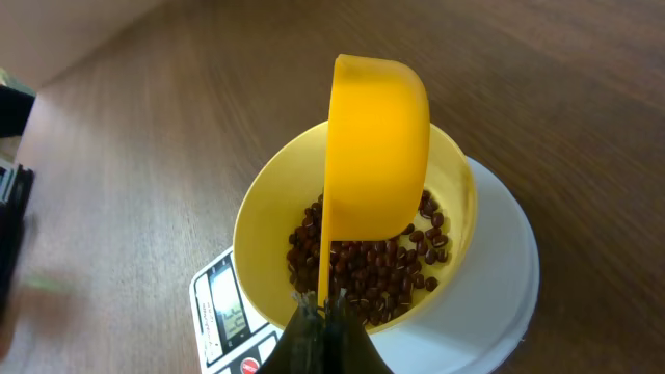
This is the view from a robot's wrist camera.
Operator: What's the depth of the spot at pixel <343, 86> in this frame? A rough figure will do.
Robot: About 11 cm.
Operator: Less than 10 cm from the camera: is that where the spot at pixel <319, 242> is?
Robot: No.
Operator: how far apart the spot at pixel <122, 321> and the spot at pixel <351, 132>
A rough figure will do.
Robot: About 29 cm.
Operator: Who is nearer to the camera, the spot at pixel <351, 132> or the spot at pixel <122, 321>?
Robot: The spot at pixel <351, 132>.
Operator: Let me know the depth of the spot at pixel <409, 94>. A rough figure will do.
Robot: About 11 cm.
